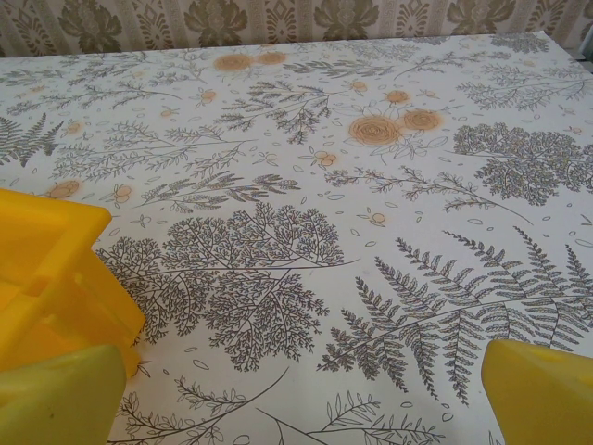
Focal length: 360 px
Q1. How far must you still advance to be level with the adjoining yellow bin at (65, 305)?
A1. Roughly 28 millimetres.

Q2. gripper axis vs the adjoining yellow bin at (65, 305): inside 50 millimetres? (yes/no)
A2. No.

